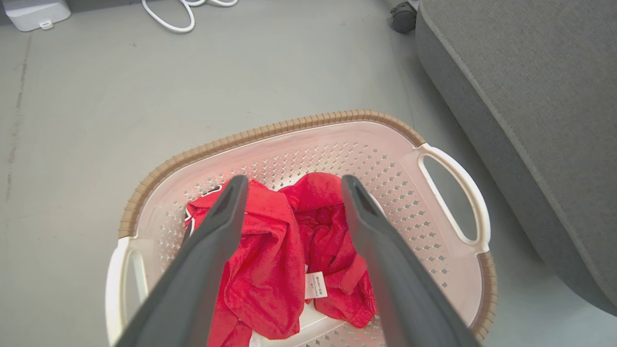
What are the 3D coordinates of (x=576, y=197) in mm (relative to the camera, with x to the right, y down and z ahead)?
(305, 28, 274)

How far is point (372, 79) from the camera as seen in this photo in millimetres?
493

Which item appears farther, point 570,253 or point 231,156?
point 570,253

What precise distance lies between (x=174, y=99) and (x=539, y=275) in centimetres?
65.5

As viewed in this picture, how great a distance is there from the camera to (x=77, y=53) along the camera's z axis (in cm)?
39.7

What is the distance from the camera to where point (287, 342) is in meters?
0.282

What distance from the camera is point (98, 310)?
0.283 metres

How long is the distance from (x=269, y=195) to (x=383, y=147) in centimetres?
13.9

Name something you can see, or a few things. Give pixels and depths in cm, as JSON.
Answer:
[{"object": "clothing", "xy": [270, 254], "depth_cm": 23.4}]

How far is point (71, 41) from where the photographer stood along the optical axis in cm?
40.3

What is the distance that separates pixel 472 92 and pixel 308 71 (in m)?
0.277

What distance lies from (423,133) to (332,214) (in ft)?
0.944

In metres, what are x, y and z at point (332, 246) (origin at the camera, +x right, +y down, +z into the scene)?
(0.026, 0.078, 0.269)

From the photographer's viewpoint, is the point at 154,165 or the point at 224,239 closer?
the point at 224,239

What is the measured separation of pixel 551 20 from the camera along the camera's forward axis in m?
0.253

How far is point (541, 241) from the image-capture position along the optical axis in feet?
1.108

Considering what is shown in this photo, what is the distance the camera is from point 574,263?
0.296 m

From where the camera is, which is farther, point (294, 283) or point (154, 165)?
point (154, 165)
